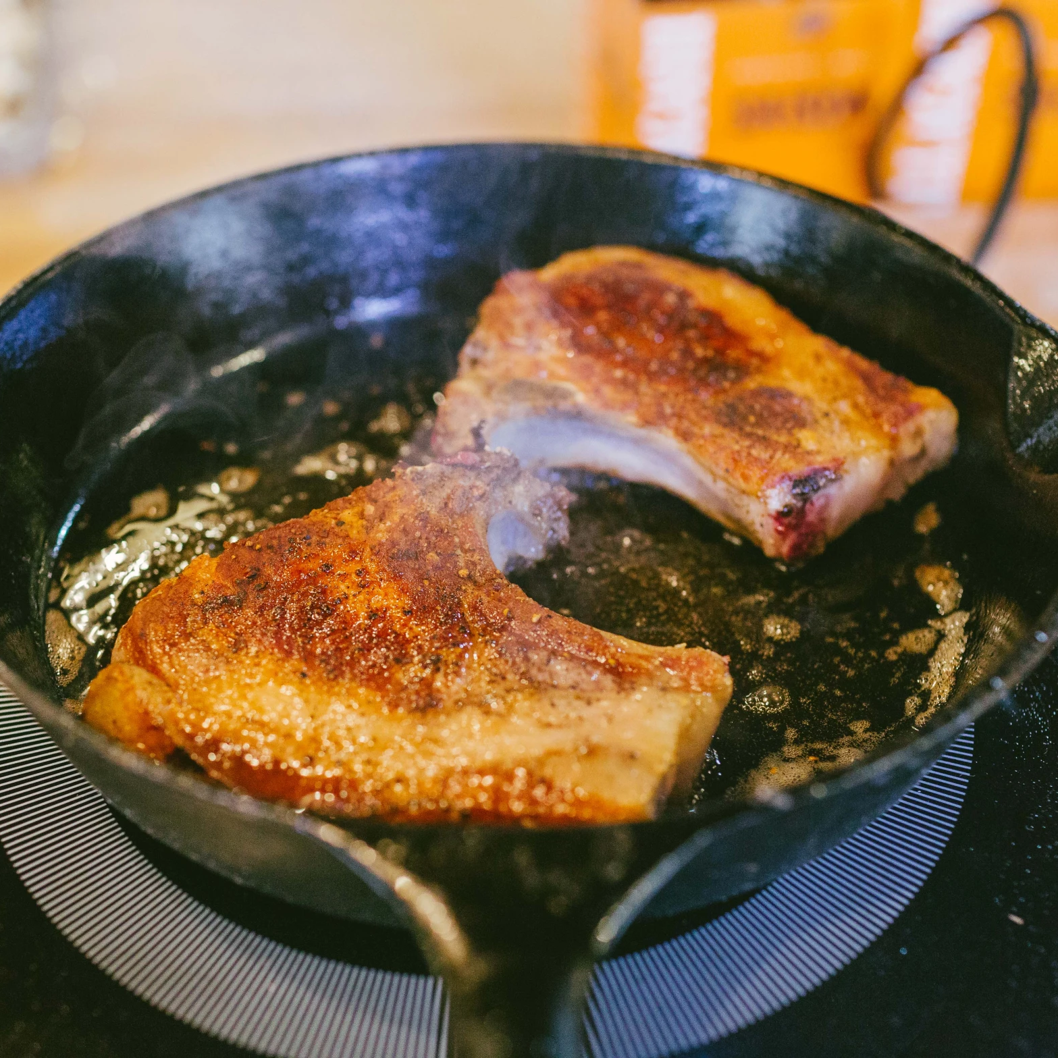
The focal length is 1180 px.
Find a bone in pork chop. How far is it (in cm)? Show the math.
Position in the image: (410, 666)
Edge pixels: (119, 633), (728, 695)
Span in pixels = sqrt((728 - 119)**2 + (695 - 633)**2) = 612 px
True span ~ 14.6 cm
Distance from the camera = focal length * true span / span in pixels = 1180 * 14.6 / 612 = 28.2 cm
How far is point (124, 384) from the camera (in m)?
0.395
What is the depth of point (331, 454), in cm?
38.5
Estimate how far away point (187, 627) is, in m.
0.290
